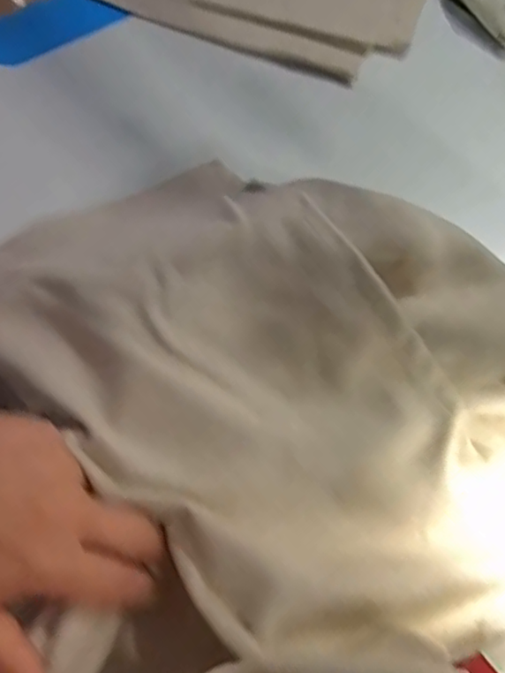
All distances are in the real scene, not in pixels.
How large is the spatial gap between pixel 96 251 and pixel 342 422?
0.173 meters

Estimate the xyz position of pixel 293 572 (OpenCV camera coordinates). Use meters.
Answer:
(0.018, 0.105, 0.271)

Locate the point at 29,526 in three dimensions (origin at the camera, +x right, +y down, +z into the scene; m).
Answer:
(-0.090, 0.076, 0.243)

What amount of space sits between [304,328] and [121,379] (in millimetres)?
98

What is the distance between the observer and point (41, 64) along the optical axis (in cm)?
46.3

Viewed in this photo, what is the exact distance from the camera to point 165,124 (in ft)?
1.547

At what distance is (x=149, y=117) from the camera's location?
0.469 meters

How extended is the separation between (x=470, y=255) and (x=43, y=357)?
26.9 centimetres

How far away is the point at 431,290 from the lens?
0.385 metres

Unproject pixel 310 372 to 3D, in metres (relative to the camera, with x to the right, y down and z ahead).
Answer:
(0.030, 0.018, 0.314)

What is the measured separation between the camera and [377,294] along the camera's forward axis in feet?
1.024

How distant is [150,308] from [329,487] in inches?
5.09

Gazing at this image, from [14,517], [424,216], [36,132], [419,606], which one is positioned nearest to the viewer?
[14,517]

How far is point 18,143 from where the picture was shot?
447mm

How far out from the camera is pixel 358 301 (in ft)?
1.027

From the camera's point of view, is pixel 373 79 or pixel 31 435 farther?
pixel 373 79

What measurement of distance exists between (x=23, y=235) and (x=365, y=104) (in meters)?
0.291

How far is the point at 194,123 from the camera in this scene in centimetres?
47.5

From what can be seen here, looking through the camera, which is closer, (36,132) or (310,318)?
(310,318)

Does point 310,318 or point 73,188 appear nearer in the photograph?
point 310,318

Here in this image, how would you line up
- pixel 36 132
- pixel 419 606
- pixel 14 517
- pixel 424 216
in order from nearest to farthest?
pixel 14 517
pixel 419 606
pixel 424 216
pixel 36 132

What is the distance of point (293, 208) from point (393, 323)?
3.19 inches

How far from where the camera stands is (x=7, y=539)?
0.786 feet
